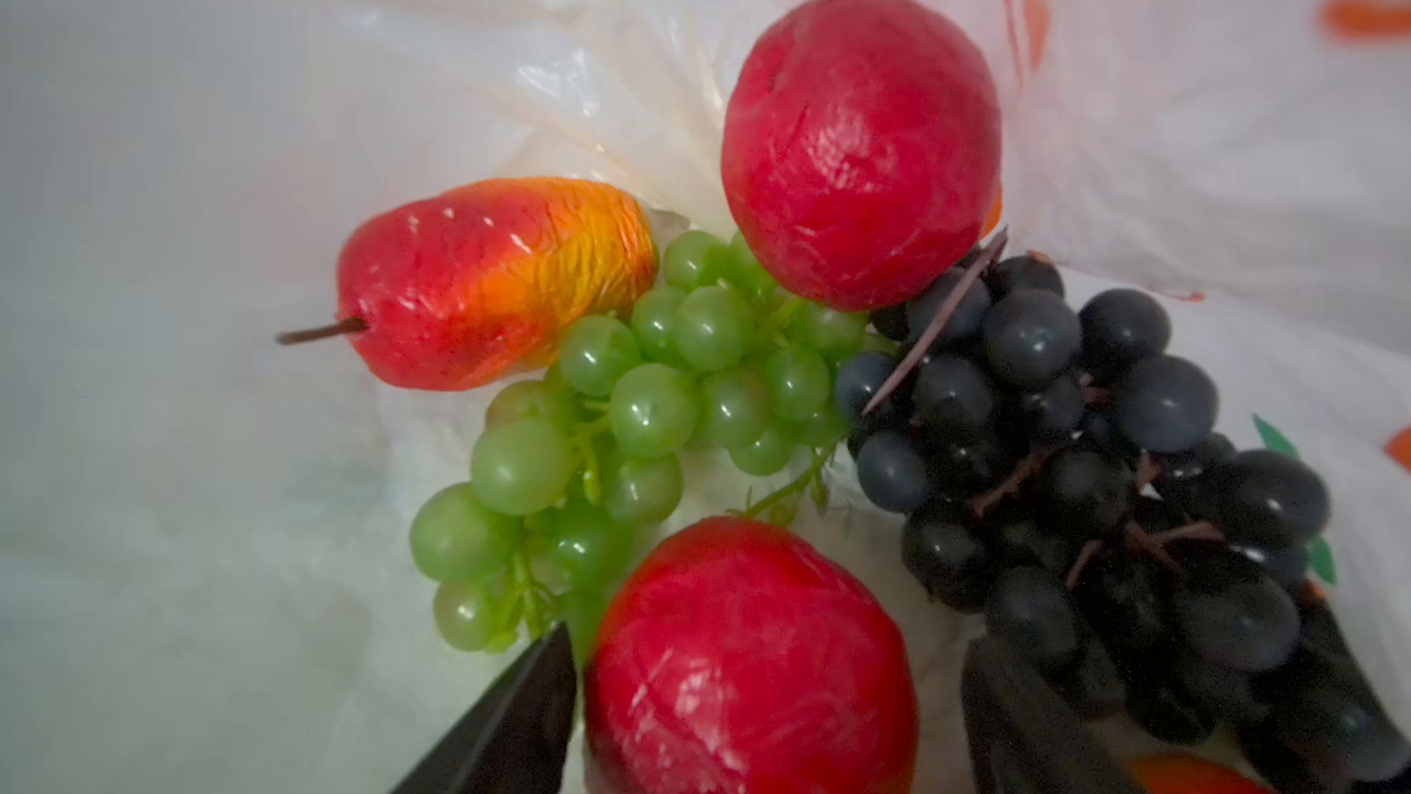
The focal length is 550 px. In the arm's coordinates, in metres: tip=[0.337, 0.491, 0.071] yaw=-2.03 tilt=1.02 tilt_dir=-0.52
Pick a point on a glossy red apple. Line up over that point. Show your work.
Glossy red apple: pixel (748, 719)
Spot straight below the gripper: (773, 671)
Gap right in the picture ≈ -0.005 m
Gap up in the picture ≈ -0.007 m
Picture right, in the arm's axes = (cos(yaw), sin(yaw)) = (cos(-2.03), sin(-2.03)) = (-0.443, -0.896)
Picture up, in the arm's axes = (-sin(yaw), cos(yaw)) = (0.896, -0.443)
Move = gap right × picture right + gap up × picture up = -0.005 × (-0.443, -0.896) + (-0.007) × (0.896, -0.443) = (-0.004, 0.008) m
New position = tip + move = (0.337, 0.491) + (-0.004, 0.008) = (0.333, 0.499) m
Length of the move = √((-0.004)² + 0.008²) = 0.009 m
Lined up to begin with (within 0.02 m)? 0.009 < 0.02, so yes
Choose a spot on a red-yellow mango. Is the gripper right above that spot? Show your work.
Red-yellow mango: pixel (494, 280)
Spot straight below the gripper: (773, 671)
Gap right in the picture ≈ -0.062 m
Gap up in the picture ≈ 0.066 m
Picture right, in the arm's axes = (cos(yaw), sin(yaw)) = (cos(-2.03), sin(-2.03)) = (-0.443, -0.896)
Picture up, in the arm's axes = (-sin(yaw), cos(yaw)) = (0.896, -0.443)
Move = gap right × picture right + gap up × picture up = -0.062 × (-0.443, -0.896) + 0.066 × (0.896, -0.443) = (0.087, 0.026) m
New position = tip + move = (0.337, 0.491) + (0.087, 0.026) = (0.424, 0.517) m
Length of the move = √(0.087² + 0.026²) = 0.091 m
Lined up (within 0.02 m)? 0.091 ≥ 0.02, so no
